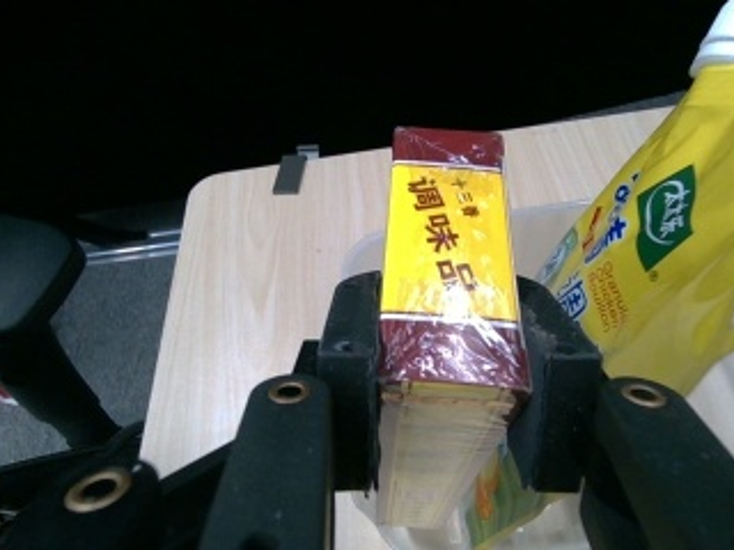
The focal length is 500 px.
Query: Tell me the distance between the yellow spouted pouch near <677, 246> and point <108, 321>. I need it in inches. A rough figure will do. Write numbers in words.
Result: forty-nine inches
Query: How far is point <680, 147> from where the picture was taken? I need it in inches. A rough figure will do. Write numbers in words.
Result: six inches
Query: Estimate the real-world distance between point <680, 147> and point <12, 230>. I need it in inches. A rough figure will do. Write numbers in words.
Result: fifteen inches
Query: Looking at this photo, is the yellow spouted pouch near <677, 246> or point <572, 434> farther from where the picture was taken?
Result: the yellow spouted pouch near <677, 246>
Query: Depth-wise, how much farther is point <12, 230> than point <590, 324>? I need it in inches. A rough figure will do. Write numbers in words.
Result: seven inches
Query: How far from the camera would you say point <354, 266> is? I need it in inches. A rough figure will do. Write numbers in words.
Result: ten inches
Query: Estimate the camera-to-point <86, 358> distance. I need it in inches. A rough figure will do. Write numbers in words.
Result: forty-four inches
